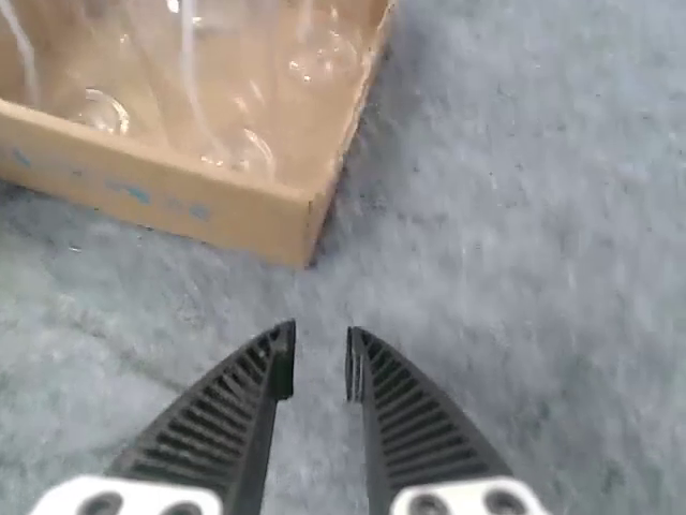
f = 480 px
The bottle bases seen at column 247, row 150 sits 9 inches from the camera.
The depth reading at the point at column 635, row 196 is 10 inches.
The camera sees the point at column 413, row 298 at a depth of 8 inches.
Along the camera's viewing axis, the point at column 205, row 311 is 8 inches out.
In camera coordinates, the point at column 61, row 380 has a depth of 7 inches.
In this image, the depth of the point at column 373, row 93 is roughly 11 inches.
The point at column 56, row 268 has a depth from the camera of 8 inches.
